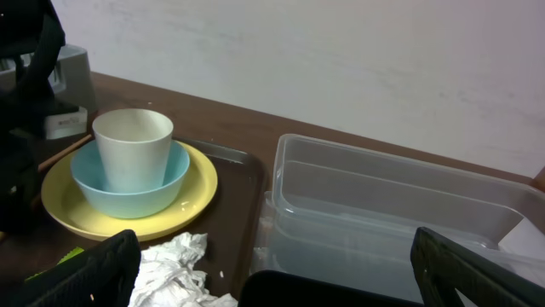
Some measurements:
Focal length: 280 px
Q: Find the distance between the point at (324,265) and the camera.
(a) 246 mm
(b) 144 mm
A: (a) 246 mm
Q: Need to know if the point at (394,178) is further from the camera than the point at (110,84).
(a) No
(b) Yes
A: (a) No
Q: I'd like the distance from the camera to the point at (14,173).
(a) 212 mm
(b) 146 mm
(c) 100 mm
A: (a) 212 mm
Q: How far is the point at (519,37) to the point at (324,265)?
(a) 858 mm
(b) 550 mm
A: (b) 550 mm
